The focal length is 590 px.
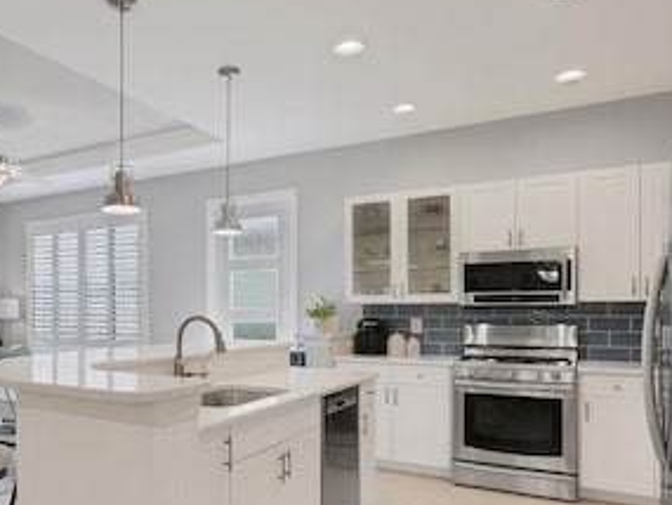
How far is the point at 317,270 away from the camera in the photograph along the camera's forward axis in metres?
5.84

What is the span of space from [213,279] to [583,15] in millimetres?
3881

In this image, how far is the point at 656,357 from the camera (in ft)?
8.11

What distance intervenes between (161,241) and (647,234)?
4.35 metres

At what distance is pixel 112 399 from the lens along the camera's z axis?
1.49 metres

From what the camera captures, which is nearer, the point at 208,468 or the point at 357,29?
the point at 208,468

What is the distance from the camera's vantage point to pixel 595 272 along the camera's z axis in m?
4.77

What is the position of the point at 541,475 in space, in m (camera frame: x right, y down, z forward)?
(1.32, 1.56, 4.43)

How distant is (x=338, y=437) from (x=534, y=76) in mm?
2755

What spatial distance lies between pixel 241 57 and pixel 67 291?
183 inches

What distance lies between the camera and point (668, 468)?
2.35 meters

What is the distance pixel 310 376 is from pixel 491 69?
2.30 meters

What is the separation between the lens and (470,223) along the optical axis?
16.6ft

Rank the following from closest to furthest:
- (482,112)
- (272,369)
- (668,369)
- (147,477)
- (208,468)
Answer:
(147,477) < (208,468) < (668,369) < (272,369) < (482,112)

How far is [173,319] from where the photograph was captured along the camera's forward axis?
20.8 ft

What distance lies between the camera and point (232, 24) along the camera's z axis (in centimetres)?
326

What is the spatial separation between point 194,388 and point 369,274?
378 cm

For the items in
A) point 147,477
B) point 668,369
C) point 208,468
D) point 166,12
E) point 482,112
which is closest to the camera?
point 147,477

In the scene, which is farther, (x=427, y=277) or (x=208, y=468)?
(x=427, y=277)

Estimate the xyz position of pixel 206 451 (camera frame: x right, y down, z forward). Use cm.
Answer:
(-44, 68, 190)

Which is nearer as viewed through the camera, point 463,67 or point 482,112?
point 463,67

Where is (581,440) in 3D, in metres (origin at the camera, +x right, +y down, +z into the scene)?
(1.55, 1.30, 4.44)

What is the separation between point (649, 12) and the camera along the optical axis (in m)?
3.73
